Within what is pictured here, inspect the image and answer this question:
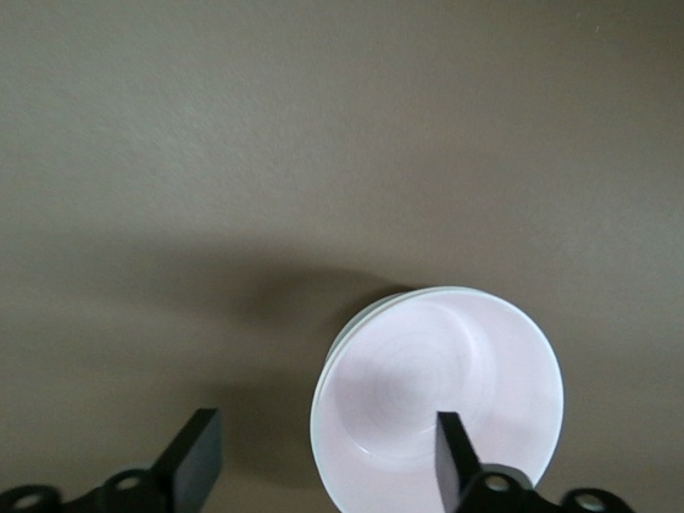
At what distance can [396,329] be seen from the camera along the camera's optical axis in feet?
0.80

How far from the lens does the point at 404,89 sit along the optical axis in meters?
0.24

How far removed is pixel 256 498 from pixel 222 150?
0.594 ft

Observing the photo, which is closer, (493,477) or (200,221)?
(493,477)

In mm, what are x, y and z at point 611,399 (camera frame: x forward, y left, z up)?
(285, -166, -88)

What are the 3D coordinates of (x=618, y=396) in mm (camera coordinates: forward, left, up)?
(286, -171, -87)

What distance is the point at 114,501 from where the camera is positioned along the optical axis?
0.345 ft

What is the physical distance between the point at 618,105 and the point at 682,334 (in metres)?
0.15

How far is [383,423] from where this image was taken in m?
0.25

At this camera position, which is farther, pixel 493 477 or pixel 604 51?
pixel 604 51

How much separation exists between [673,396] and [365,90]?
0.27 metres

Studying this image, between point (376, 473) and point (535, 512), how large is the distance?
146 millimetres

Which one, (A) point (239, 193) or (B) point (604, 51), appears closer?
(A) point (239, 193)

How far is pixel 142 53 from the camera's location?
0.21 meters

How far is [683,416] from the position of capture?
0.30 metres

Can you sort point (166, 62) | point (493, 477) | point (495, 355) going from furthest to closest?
point (495, 355), point (166, 62), point (493, 477)

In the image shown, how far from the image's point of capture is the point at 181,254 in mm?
229

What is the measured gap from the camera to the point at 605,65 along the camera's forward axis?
257mm

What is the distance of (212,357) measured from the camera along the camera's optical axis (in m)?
0.24

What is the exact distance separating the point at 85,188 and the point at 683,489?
0.40m

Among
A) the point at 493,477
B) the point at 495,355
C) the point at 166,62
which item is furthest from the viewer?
the point at 495,355

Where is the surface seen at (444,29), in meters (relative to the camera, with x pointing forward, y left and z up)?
(0.238, -0.052, 0.116)

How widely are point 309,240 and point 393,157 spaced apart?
6.1 cm
